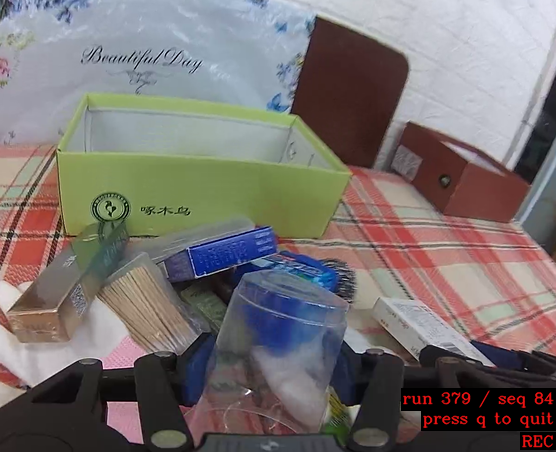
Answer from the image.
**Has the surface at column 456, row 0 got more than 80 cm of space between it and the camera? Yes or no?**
no

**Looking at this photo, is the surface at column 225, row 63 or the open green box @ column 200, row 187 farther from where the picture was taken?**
surface at column 225, row 63

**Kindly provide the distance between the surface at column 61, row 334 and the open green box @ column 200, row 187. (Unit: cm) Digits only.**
17.6

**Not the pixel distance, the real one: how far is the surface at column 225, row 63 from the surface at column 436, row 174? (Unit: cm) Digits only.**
40.3

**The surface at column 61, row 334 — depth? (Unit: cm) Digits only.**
15.0

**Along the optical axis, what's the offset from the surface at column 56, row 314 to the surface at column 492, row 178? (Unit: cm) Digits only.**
40.2

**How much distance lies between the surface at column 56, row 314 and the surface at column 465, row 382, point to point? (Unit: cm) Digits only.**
18.2

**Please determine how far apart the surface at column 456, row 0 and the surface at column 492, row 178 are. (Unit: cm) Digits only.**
36.7

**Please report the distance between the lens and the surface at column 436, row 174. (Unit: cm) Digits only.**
56.9

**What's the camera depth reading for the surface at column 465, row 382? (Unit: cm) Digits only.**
8.0

